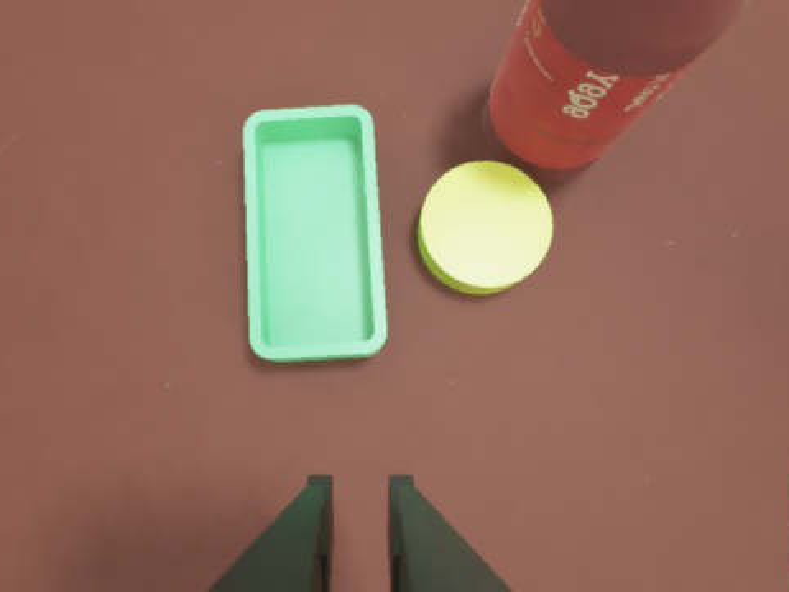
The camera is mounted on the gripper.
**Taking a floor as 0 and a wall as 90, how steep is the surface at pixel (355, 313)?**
0°

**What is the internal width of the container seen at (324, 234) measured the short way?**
42 mm

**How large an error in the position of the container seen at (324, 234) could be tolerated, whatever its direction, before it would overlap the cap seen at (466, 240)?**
17 mm

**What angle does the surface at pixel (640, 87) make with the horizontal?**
90°

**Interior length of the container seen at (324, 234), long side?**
89 mm

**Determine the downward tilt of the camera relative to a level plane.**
80°

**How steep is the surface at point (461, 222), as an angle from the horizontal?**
0°

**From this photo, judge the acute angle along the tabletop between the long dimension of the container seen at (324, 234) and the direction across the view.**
86°

